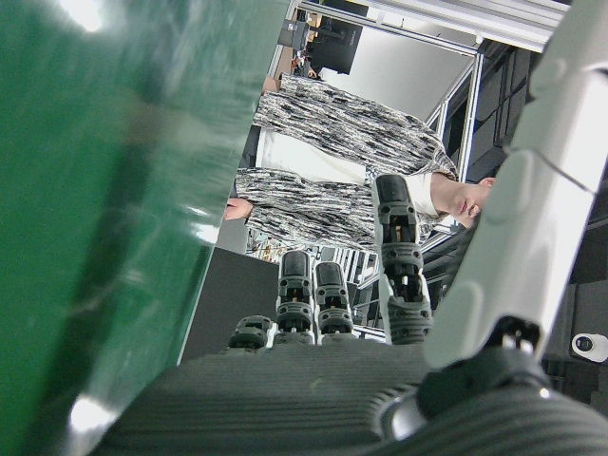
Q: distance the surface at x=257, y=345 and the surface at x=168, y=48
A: 13.2cm.
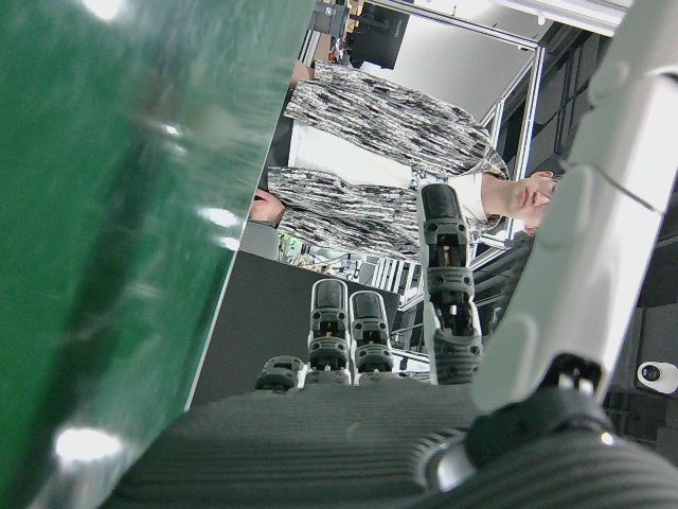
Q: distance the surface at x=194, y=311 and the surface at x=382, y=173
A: 123.2cm.
